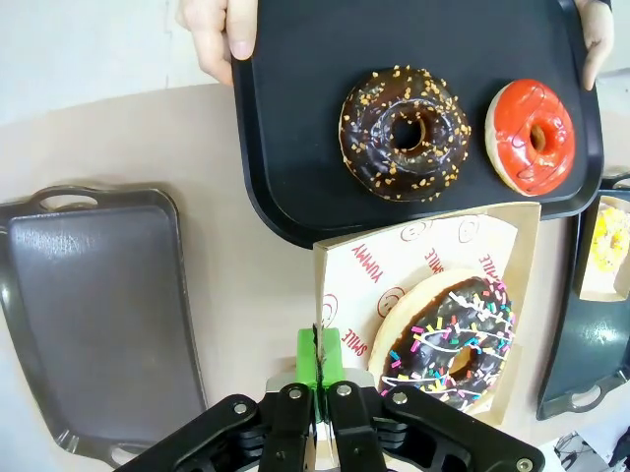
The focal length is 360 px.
Length of the straight line joining the point at (x=68, y=376) and the point at (x=271, y=118) in centimeters? Format: JSON Answer: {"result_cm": 44.2}
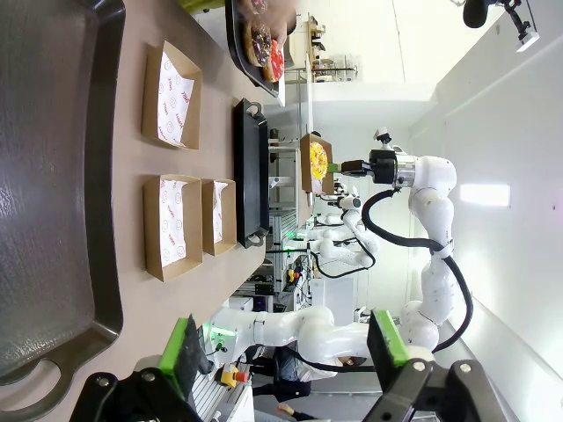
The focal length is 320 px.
Length of the straight line joining the point at (x=399, y=285) and the point at (x=442, y=403) in centimeters? Format: JSON Answer: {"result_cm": 458.1}
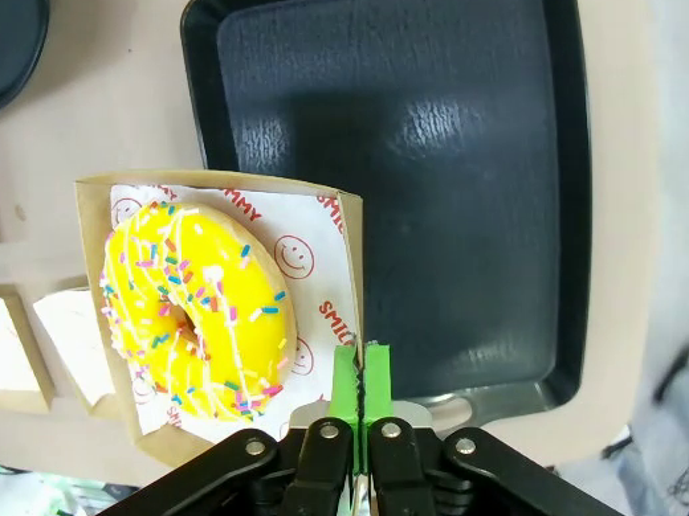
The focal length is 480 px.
Length of the straight line joining the point at (x=644, y=209) and the point at (x=88, y=360) in centimeters? Format: JSON Answer: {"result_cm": 54.6}
